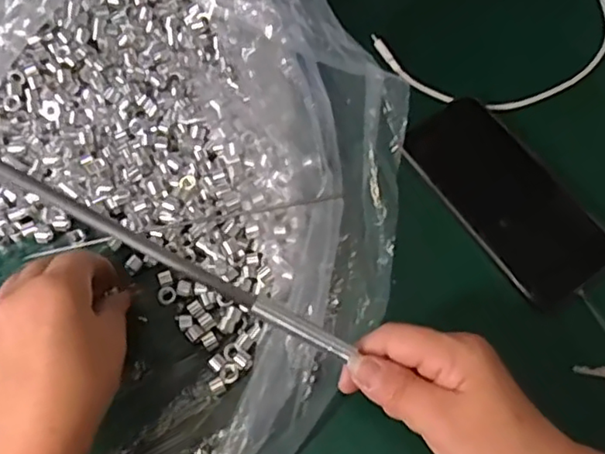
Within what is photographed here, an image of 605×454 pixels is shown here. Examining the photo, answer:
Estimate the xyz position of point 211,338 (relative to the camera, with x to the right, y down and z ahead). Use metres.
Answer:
(-0.059, 0.072, 0.399)

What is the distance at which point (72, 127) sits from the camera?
1.465 feet

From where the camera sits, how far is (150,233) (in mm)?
428

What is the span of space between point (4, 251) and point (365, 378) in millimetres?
273

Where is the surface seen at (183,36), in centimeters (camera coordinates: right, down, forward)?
(-8.9, -14.2, 45.8)

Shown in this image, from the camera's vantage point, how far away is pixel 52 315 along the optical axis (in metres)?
0.329

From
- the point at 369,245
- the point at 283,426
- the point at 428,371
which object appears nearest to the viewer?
the point at 428,371

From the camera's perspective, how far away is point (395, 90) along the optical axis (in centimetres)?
42.6

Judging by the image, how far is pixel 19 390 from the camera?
0.312m

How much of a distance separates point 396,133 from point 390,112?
1.5 cm

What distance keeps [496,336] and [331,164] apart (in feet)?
0.549

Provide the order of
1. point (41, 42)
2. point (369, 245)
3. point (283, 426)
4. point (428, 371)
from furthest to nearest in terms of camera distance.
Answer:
point (41, 42) → point (369, 245) → point (283, 426) → point (428, 371)

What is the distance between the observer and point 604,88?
1.893ft

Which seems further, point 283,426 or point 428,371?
point 283,426

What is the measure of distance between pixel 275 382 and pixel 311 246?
9.2 cm

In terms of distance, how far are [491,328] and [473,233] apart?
0.069 metres

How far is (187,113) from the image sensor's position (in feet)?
1.485

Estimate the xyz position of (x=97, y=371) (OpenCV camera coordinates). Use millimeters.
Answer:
(-111, 78, 331)

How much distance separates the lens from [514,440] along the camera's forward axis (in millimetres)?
311

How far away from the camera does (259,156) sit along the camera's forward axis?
0.440m

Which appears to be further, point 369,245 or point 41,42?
point 41,42

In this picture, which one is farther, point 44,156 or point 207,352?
point 44,156

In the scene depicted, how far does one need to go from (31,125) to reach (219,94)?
0.140m
